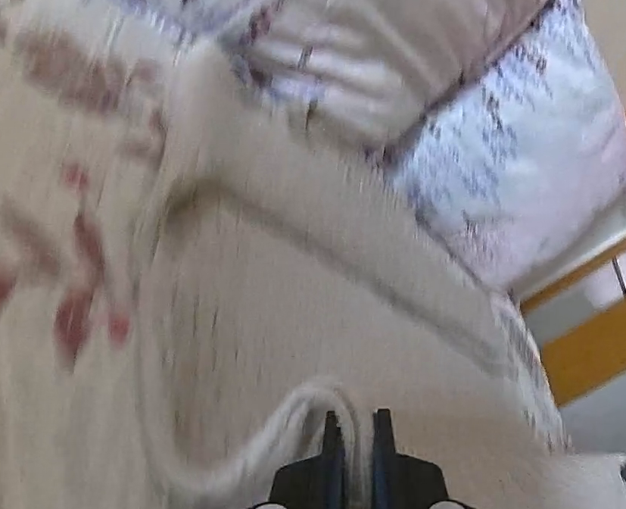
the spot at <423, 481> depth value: 8.6 centimeters.
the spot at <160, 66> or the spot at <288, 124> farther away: The spot at <288, 124>.
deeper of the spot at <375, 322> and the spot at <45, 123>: The spot at <375, 322>.
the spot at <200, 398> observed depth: 16.5 centimeters.
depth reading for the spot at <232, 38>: 37.4 centimeters.
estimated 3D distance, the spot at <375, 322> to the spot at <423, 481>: 23.5 centimeters.
